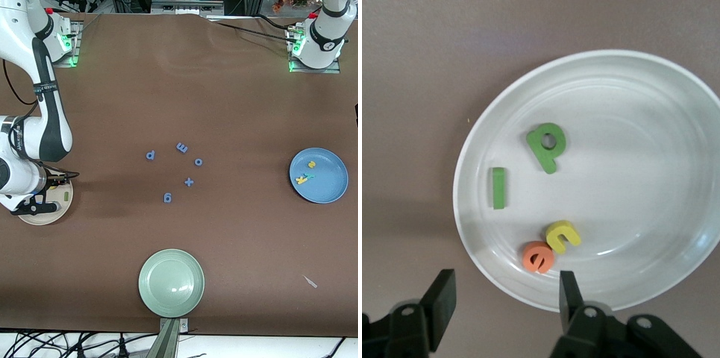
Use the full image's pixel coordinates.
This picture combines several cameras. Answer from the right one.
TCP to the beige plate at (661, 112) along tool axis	4.2 centimetres
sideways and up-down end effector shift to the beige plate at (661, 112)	right by 10.2 centimetres; up by 10.2 centimetres
